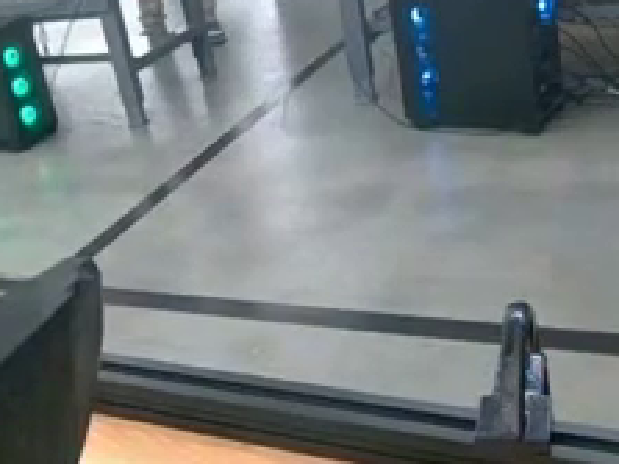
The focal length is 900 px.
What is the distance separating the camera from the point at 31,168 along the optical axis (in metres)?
2.64

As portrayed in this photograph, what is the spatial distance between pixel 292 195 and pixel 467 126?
1.842 feet

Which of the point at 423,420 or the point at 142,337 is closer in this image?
the point at 423,420

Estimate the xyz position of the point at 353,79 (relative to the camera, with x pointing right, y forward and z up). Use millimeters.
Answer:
(144, 2923, 501)

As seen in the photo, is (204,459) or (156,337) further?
(156,337)

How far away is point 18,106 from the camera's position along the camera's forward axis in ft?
9.34

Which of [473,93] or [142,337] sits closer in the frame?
[142,337]

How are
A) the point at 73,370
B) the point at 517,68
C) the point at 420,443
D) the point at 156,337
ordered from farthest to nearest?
the point at 517,68
the point at 156,337
the point at 420,443
the point at 73,370

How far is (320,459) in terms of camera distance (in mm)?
385

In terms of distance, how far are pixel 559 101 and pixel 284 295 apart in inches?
43.64

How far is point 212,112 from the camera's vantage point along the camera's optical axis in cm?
283.1

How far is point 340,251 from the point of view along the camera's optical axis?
73.82 inches

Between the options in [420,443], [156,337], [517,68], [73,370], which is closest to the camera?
[73,370]

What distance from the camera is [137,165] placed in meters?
2.51

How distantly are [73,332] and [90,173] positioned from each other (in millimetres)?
2491

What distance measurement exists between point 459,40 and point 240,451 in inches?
82.11

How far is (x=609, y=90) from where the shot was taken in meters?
2.46

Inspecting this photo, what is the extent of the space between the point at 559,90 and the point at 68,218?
4.401ft

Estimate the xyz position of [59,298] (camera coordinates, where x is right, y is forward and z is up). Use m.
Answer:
(-0.026, 0.093, -0.007)

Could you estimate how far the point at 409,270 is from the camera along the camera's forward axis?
1.75m

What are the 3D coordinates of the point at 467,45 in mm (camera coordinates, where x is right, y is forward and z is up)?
(414, 2343, 489)

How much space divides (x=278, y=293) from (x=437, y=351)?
375mm

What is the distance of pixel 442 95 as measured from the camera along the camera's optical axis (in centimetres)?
244.7
